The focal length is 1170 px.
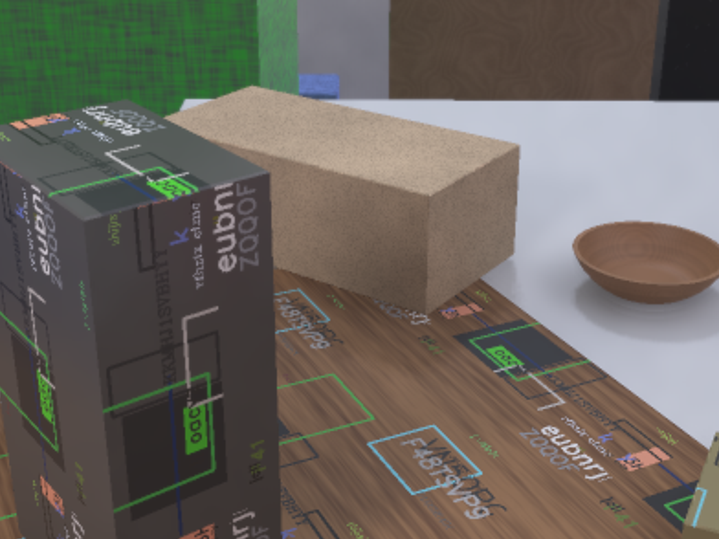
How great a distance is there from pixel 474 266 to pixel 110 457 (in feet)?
1.146

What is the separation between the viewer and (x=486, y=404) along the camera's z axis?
57.2 cm

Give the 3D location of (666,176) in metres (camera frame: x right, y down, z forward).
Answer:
(0.223, -0.067, 0.854)

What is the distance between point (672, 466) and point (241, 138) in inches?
12.68

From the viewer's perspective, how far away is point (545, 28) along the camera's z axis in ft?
5.635

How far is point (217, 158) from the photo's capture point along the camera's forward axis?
383mm

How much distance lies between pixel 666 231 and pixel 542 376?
0.169 metres

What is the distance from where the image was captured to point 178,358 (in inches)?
14.86

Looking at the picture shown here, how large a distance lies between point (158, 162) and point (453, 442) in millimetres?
226

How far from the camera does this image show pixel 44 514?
446 millimetres

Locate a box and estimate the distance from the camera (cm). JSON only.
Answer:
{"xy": [134, 365], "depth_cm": 36.8}

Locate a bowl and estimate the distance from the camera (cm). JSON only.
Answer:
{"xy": [650, 261], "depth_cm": 71.1}

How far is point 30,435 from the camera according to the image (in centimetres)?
43.5

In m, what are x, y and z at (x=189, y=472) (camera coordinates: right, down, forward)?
(-0.057, 0.068, 0.397)

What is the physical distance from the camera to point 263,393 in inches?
15.95

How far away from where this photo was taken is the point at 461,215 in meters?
0.657
